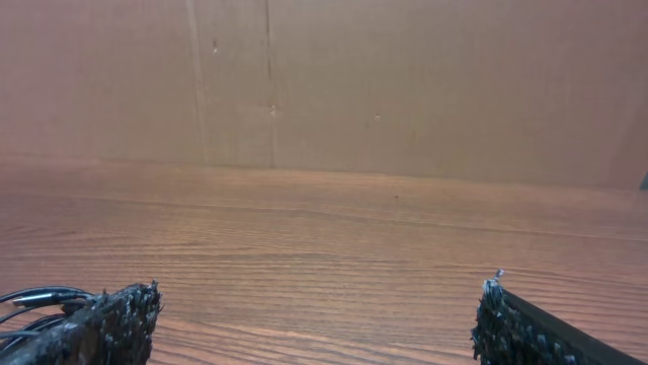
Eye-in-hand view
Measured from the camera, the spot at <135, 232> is 18 in away.
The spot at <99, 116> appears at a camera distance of 26 in.
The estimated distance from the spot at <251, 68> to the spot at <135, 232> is 13 in.
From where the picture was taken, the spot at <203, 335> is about 12 in away.
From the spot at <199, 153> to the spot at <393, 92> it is 16 in.
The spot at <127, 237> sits 17 in from the camera.
